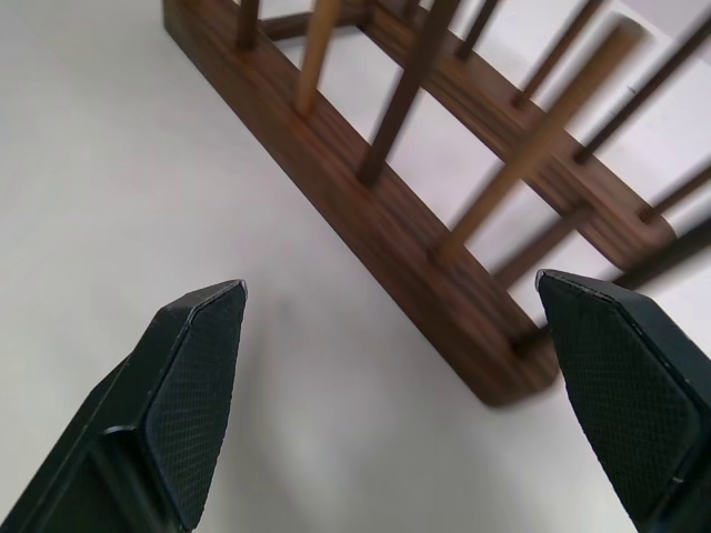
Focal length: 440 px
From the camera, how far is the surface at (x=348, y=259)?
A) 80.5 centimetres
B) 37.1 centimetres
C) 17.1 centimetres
C

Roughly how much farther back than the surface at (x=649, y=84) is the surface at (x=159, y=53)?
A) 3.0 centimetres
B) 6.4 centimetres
A

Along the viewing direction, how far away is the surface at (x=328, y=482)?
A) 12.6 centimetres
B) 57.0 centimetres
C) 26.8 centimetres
A

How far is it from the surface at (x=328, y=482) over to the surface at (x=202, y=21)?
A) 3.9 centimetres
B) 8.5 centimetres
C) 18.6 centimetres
C

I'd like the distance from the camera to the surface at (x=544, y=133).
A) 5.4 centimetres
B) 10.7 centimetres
B

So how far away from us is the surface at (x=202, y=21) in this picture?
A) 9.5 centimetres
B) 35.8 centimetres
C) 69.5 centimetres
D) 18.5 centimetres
D

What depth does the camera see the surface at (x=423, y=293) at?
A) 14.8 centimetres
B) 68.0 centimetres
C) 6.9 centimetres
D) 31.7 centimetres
A

